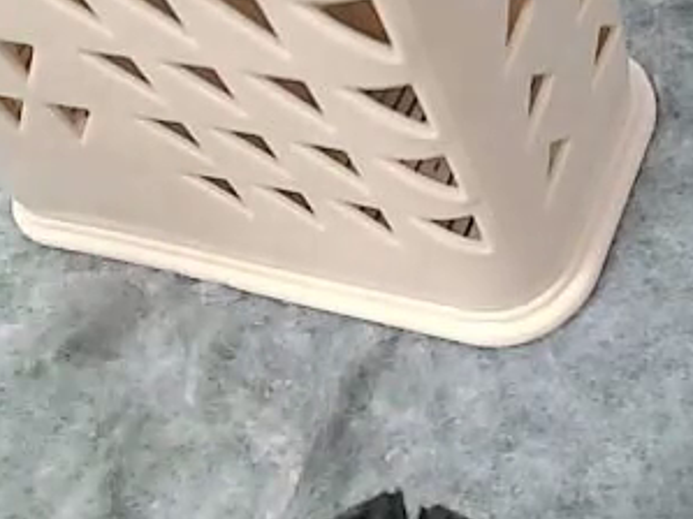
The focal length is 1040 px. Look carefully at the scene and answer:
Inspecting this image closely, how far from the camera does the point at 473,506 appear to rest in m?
0.181

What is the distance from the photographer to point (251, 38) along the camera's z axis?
0.148 m

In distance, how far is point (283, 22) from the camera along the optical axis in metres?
0.141

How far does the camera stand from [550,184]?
17.7 centimetres

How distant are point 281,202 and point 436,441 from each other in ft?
0.169

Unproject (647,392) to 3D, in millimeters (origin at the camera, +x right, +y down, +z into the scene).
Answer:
(53, 24, 180)

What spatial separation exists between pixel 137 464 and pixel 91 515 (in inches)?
0.50

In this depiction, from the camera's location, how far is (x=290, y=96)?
0.516ft

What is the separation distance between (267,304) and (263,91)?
0.231ft

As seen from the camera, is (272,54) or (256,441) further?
(256,441)

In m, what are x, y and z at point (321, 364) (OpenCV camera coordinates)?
(-0.005, 0.021, 0.208)

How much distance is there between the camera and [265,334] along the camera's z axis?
21.6 centimetres

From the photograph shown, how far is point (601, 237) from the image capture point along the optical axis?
0.638ft

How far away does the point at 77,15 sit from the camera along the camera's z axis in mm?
164

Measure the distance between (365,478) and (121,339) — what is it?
6.8 cm

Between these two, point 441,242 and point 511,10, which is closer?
point 511,10

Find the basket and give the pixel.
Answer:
(249,22)

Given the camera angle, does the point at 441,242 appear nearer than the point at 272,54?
No
